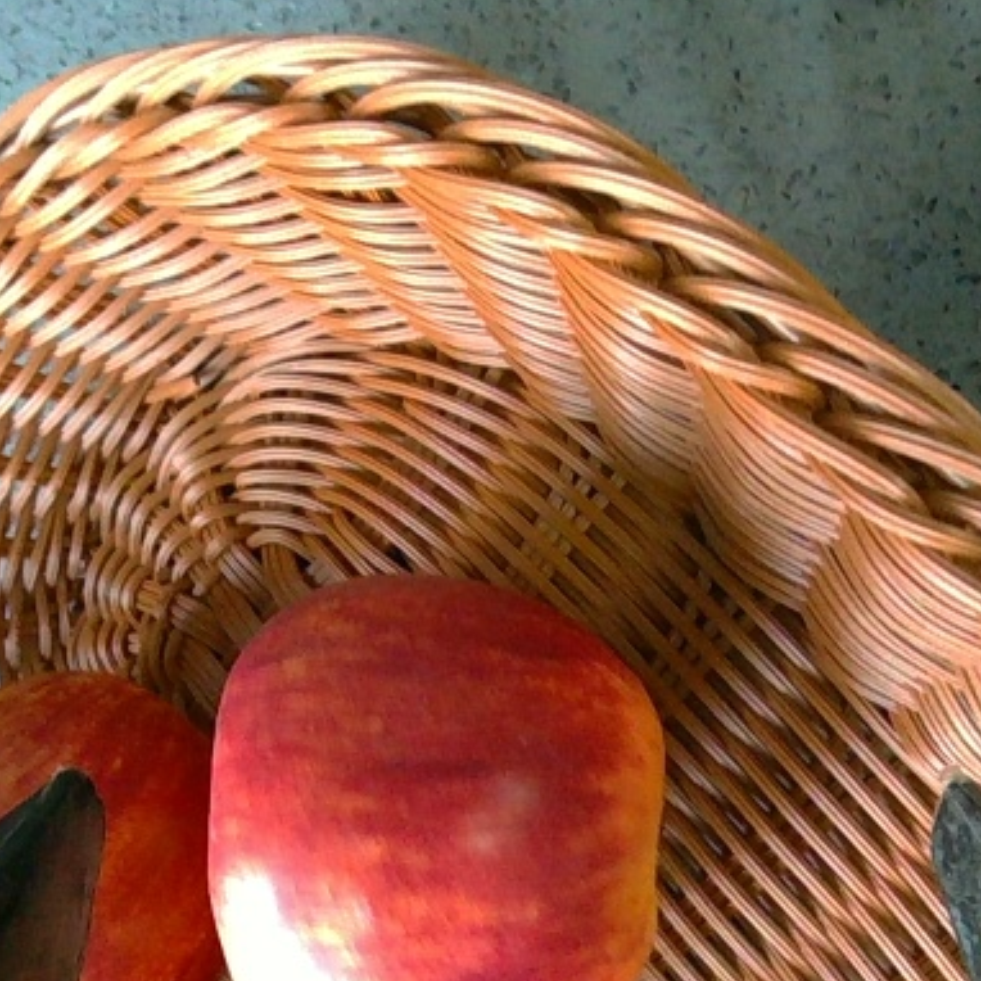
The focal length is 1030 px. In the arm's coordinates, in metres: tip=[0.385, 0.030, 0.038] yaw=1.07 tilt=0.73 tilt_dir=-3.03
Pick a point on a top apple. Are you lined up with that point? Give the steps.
Top apple: pixel (440, 823)
Where the gripper would land if lowered straight down: (611, 771)
Gap right in the picture: about -0.017 m
Gap up in the picture: about -0.006 m
Picture right, in the arm's axes = (cos(yaw), sin(yaw)) = (cos(1.07), sin(1.07)) = (0.480, 0.877)
Picture up, in the arm's axes = (-sin(yaw), cos(yaw)) = (-0.877, 0.480)
Move = gap right * picture right + gap up * picture up = -0.017 * (0.480, 0.877) + (-0.006) * (-0.877, 0.480) = (-0.003, -0.018) m
New position = tip + move = (0.385, 0.030) + (-0.003, -0.018) = (0.382, 0.012) m
Length of the move = sqrt((-0.003)^2 + (-0.018)^2) = 0.018 m
Lined up (within 0.02 m)? 0.018 < 0.02, so yes
